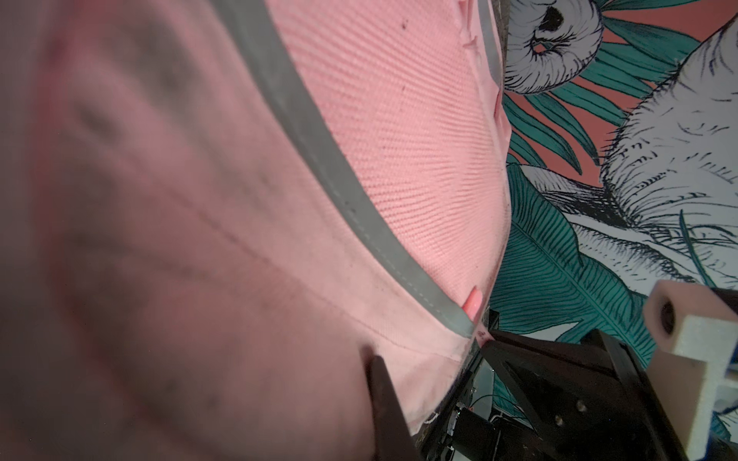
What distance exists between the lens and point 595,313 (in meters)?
0.546

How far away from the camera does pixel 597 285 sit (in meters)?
0.534

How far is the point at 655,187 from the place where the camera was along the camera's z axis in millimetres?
455

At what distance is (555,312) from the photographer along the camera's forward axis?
594 mm

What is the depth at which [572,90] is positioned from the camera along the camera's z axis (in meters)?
0.504

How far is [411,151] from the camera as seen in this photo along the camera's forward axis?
82mm

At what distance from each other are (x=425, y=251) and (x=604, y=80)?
2.020ft

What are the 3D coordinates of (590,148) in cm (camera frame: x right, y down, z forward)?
(44.5, -13.5, 50.2)

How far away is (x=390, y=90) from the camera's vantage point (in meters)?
0.071

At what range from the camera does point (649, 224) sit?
18.42 inches

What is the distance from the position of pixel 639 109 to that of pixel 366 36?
637 mm

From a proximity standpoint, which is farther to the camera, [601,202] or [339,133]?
[601,202]

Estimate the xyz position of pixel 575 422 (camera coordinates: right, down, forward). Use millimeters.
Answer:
(147, 128, 177)

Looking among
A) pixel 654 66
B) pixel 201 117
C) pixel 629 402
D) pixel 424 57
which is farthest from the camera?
pixel 654 66

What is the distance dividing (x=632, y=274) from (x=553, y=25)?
476 mm

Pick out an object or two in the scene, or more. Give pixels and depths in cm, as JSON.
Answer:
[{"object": "grey reflective strip", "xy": [359, 208], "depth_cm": 7.0}]

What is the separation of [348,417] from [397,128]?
0.076 metres
